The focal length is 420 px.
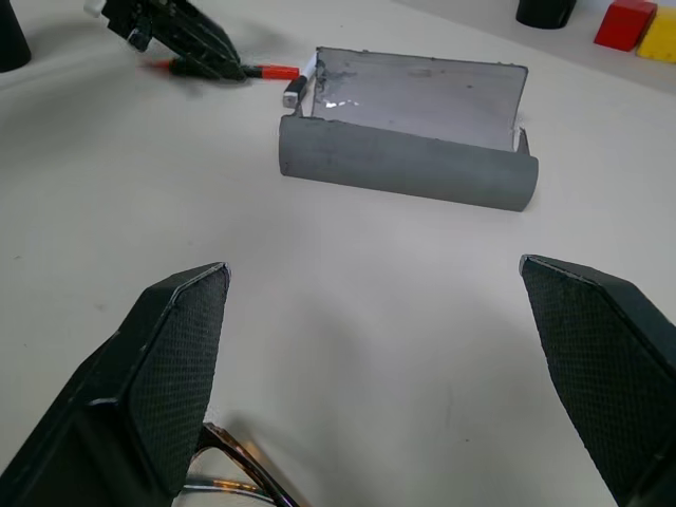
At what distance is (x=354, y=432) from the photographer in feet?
0.496

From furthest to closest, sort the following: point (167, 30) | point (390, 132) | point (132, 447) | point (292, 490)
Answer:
point (167, 30)
point (390, 132)
point (292, 490)
point (132, 447)

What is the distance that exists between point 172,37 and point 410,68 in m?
0.182

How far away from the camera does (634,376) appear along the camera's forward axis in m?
0.064

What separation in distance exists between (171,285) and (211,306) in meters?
0.014

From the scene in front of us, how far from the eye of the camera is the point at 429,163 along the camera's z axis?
24.6cm

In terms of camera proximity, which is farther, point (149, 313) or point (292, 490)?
point (292, 490)

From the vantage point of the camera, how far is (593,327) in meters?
0.074

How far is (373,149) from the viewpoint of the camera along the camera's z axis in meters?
0.247

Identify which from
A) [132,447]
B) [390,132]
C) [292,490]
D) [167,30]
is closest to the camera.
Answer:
[132,447]

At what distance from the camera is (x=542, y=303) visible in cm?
9.3

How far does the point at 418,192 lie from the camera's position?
0.841 ft

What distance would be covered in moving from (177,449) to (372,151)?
20.7 centimetres

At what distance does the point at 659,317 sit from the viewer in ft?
0.217

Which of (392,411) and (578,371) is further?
(392,411)

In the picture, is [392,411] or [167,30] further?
[167,30]

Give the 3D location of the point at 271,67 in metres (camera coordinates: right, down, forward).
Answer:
(-0.052, -0.161, 0.359)

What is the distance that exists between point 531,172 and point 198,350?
0.725 ft

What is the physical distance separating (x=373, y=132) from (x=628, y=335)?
196 millimetres

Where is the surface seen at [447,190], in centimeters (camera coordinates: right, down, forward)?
(7.0, -3.7, 25.2)

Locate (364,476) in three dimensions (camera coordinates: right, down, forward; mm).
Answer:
(11, 76, 141)

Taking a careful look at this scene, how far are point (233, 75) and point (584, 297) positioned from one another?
0.336 m

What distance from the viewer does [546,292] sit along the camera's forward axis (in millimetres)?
91
